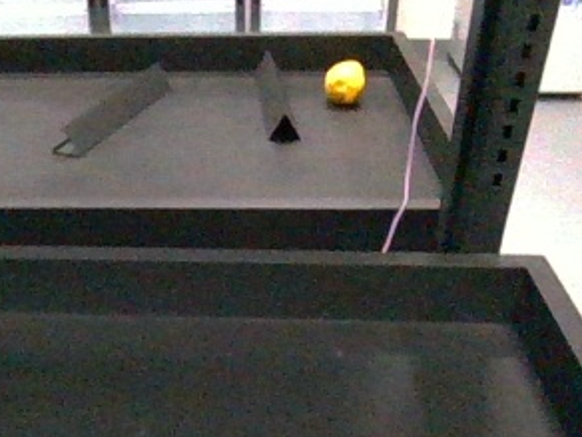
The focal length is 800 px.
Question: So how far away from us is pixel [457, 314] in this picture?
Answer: 83.8 centimeters

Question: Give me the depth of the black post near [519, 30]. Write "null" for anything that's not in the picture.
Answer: 73.5 centimeters

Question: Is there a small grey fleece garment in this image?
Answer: Nope

